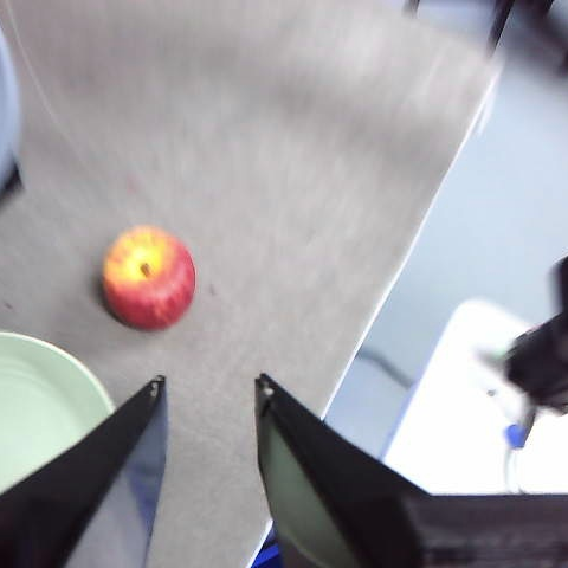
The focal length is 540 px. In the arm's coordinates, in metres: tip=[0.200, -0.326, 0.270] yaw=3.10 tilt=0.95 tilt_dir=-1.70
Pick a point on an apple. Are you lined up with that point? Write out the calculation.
Apple: pixel (148, 276)
Spot straight below the gripper: (166, 548)
Gap right in the image ≈ -0.023 m
Gap up in the image ≈ 0.164 m
Image right, in the arm's axes = (cos(yaw), sin(yaw)) = (cos(3.10), sin(3.10)) = (-0.999, 0.042)
Image up, in the arm's axes = (-sin(yaw), cos(yaw)) = (-0.042, -0.999)
Move = gap right * image right + gap up * image up = -0.023 * (-0.999, 0.042) + 0.164 * (-0.042, -0.999) = (0.016, -0.165) m
Goal = tip + move = (0.200, -0.326) + (0.016, -0.165) = (0.216, -0.491) m
Length of the move = sqrt(0.016^2 + (-0.165)^2) = 0.166 m
Lined up (within 0.02 m)? 0.166 >= 0.02, so no
